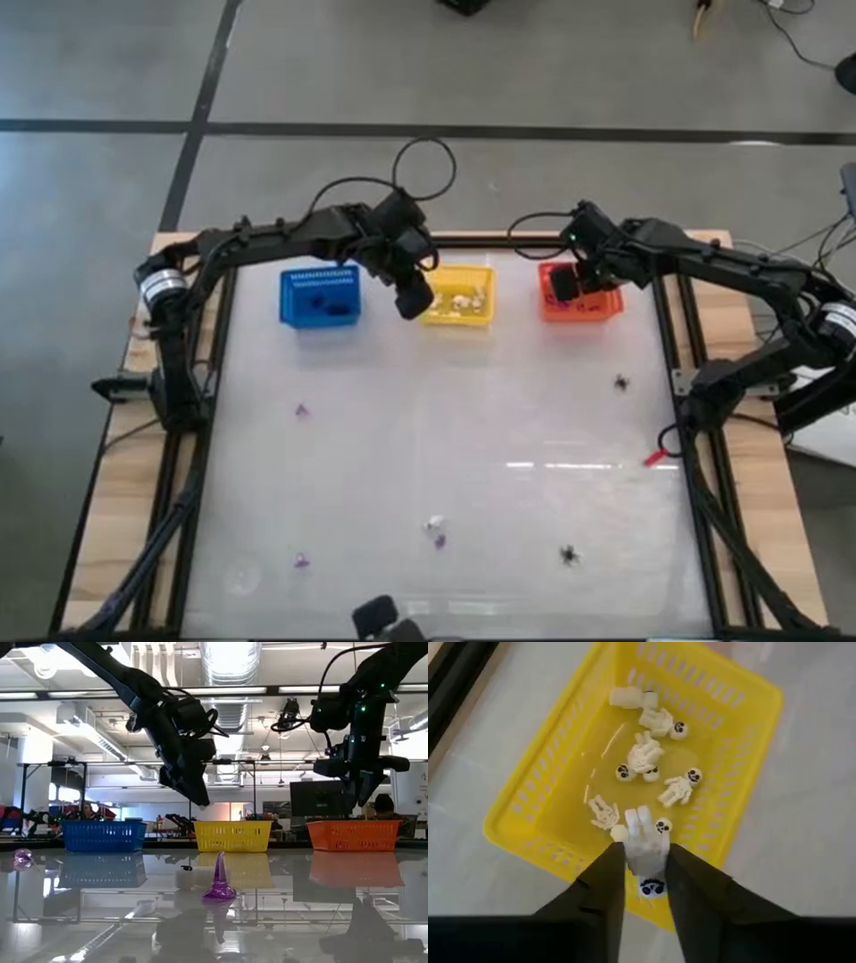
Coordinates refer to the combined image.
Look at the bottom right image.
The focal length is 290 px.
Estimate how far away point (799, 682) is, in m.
0.24
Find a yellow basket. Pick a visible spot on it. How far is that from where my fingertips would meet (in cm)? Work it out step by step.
Where the fingertips would meet: at (646, 855), depth ≈ 11.0 cm
Yellow basket: at (537, 811), depth ≈ 17.7 cm
Forward = object depth - fingertip depth = 17.7 - 11.0 = 6.7 cm
Right of the fingertips ≈ -6.1 cm
Down from the fingertips ≈ -1.5 cm
Total distance = √(forward² + right² + down²) = √(6.7² + (-6.1)² + (-1.5)²) = 9.2 cm
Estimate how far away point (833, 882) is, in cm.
21.6
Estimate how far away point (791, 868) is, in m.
0.21
